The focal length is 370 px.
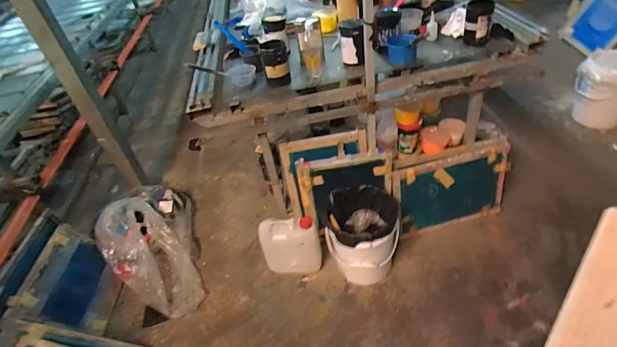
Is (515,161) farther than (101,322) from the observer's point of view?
Yes

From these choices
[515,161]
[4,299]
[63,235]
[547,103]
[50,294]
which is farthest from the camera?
[547,103]

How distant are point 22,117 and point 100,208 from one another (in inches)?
25.19

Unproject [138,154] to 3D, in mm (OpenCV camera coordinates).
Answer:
(-1069, -123, 2322)

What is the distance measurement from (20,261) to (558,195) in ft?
7.994

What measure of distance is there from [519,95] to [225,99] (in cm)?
205.8

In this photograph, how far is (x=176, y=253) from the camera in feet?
6.203

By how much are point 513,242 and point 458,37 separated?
3.172 feet

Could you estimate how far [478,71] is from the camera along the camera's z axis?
1.489 metres

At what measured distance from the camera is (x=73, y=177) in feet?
7.318

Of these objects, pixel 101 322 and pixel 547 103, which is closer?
pixel 101 322

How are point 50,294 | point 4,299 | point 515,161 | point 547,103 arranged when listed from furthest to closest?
point 547,103
point 515,161
point 50,294
point 4,299

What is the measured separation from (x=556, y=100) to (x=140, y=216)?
8.639 feet

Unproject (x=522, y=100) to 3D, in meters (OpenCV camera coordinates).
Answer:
(1.434, -0.488, 2.480)

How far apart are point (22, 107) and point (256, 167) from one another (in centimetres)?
134.3

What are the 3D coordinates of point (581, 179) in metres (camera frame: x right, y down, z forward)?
(1.398, 0.033, 1.892)

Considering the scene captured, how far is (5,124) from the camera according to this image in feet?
4.540

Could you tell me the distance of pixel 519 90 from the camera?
253.9 centimetres

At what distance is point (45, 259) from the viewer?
160.8 cm

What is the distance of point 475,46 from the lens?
1.469 metres

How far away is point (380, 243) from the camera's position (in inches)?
58.69

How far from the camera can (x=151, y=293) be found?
5.591 ft

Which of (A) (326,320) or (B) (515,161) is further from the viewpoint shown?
(B) (515,161)
